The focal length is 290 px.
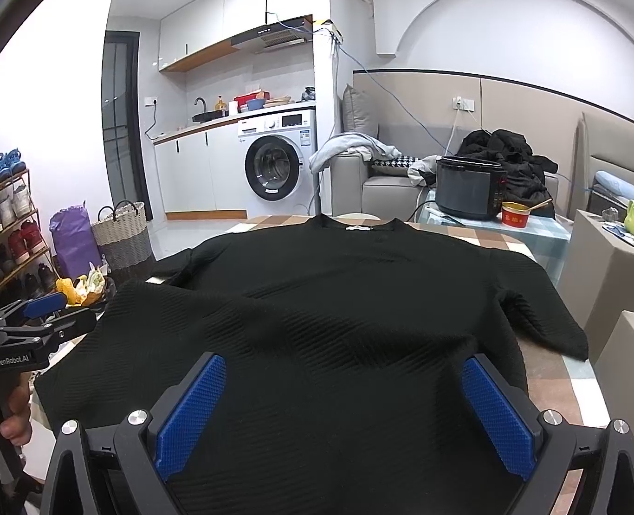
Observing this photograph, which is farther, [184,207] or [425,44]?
[184,207]

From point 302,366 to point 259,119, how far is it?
7.306 ft

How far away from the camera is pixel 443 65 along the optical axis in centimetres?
200.7

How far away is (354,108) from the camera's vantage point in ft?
6.295

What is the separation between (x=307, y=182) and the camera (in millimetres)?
2140

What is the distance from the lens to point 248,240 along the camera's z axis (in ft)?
1.996

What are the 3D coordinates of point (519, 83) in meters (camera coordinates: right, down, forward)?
(1.825, -1.696, 1.778)

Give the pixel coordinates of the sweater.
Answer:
[355, 310]

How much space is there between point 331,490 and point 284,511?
38 millimetres

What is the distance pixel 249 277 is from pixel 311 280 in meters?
0.103

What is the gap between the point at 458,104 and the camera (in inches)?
81.90

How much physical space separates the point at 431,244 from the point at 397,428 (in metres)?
0.387

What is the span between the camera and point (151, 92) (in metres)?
2.437

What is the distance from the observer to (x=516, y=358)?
192 mm

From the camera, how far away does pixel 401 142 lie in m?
2.343

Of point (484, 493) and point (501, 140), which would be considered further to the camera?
point (501, 140)

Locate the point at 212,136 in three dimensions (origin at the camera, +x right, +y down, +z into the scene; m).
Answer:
(-0.999, -1.141, 2.377)
